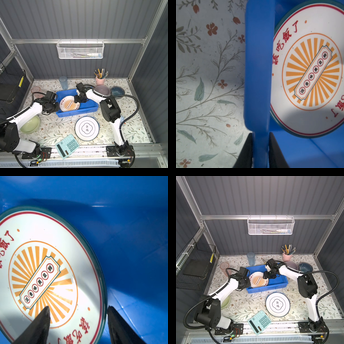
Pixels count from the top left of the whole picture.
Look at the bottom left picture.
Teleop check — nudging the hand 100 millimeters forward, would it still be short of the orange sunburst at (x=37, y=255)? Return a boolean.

False

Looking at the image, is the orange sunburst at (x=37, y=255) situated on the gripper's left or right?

left

